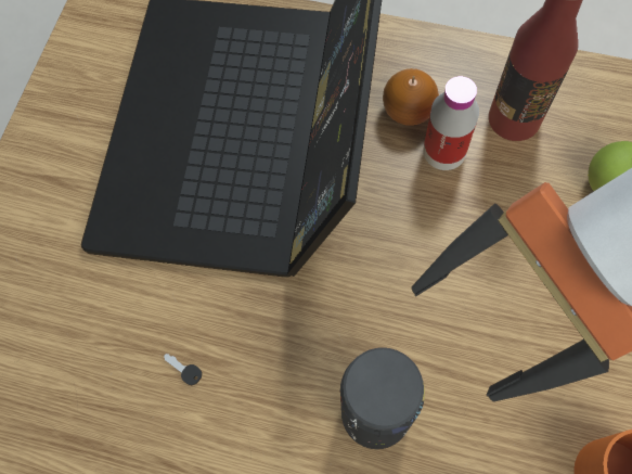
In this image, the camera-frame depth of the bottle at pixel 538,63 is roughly sixty-five centimetres.
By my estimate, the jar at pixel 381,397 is fifty-three centimetres from the camera.
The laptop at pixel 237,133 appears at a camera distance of seventy-nine centimetres.
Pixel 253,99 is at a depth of eighty centimetres.
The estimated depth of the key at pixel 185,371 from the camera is seventy centimetres.
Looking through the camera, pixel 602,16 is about one hundred eighty-eight centimetres away.
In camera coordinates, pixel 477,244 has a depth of forty-one centimetres.
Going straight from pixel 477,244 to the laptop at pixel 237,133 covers forty-four centimetres.
